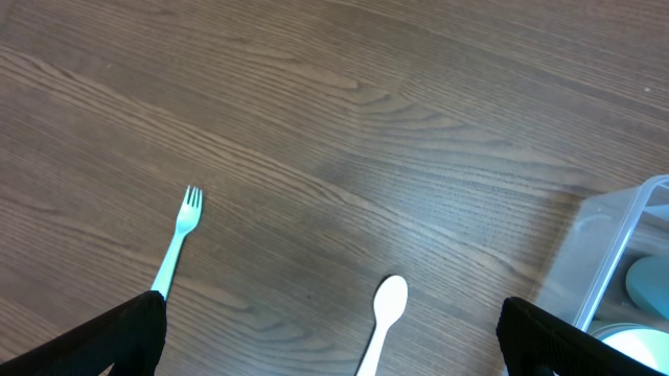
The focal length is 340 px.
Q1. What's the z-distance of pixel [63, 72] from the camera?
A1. Somewhere near 17 inches.

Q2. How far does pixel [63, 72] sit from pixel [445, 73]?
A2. approx 19 inches

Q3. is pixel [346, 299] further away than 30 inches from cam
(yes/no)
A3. no

